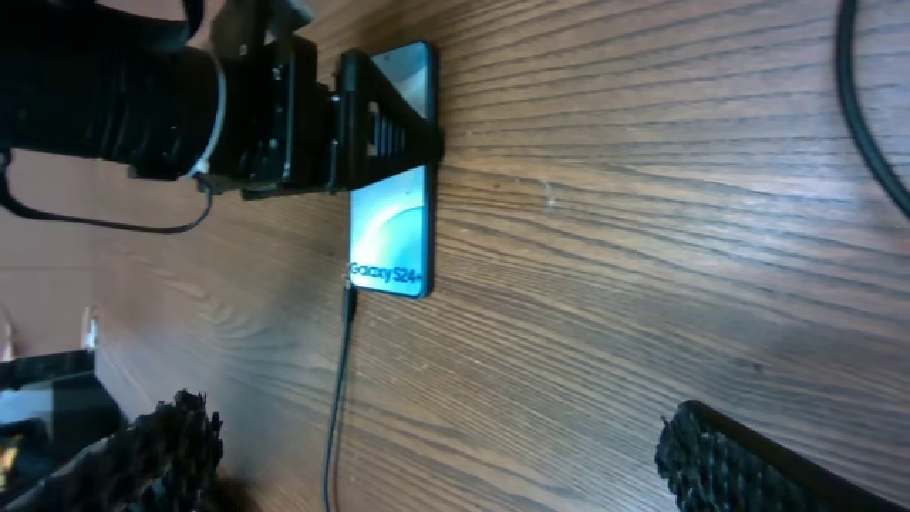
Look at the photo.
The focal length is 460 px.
Is the phone positioned less than 10cm from the arm's fingertips?
Answer:
No.
